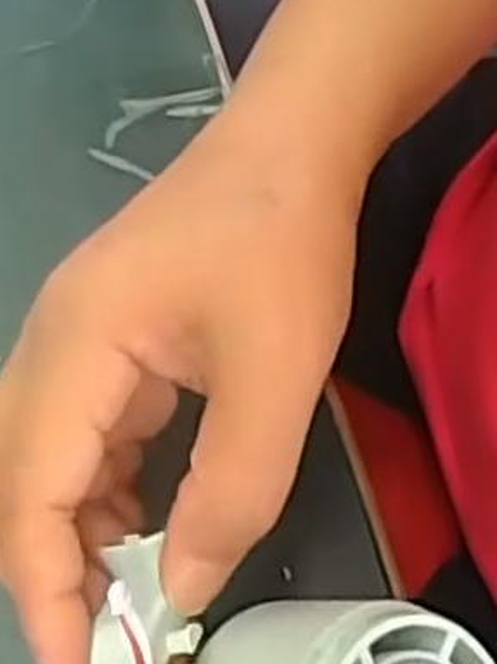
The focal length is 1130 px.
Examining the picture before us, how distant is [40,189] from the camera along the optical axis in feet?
1.200

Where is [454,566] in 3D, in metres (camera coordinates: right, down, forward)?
(0.084, 0.096, 0.483)

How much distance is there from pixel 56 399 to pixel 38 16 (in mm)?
191

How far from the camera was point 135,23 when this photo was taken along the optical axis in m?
0.389

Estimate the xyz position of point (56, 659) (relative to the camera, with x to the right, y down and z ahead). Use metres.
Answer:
(-0.042, 0.071, 0.248)

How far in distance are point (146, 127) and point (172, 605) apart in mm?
176

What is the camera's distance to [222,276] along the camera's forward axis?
0.830ft

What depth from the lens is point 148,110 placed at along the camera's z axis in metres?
0.377

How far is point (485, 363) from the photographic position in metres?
0.398

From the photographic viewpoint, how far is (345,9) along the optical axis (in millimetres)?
280

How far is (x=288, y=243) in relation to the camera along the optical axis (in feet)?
0.842

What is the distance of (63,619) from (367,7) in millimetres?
162

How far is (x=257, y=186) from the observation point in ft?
0.862

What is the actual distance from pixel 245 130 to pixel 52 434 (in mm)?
86

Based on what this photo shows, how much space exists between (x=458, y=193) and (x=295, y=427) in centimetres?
21.1

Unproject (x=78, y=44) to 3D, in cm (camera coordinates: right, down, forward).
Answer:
(-5.9, -10.0, 38.7)

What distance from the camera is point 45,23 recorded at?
1.278 ft
